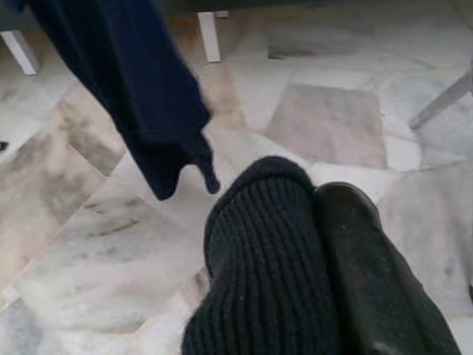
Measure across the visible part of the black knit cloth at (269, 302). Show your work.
True size ≈ 1.9 cm
Endpoints: (201, 304), (333, 302)
Size in the image = √((333 − 201)² + (304 − 302)²) = 132 px
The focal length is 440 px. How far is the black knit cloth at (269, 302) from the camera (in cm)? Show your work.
Depth = focal length × true size / size in the image = 440 × 1.9 / 132 = 6.3 cm
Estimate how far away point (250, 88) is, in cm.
115.7
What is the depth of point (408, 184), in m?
0.899
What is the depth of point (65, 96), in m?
1.260
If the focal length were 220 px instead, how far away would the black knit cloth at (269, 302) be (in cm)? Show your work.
Depth = focal length × true size / size in the image = 220 × 1.9 / 132 = 3.2 cm
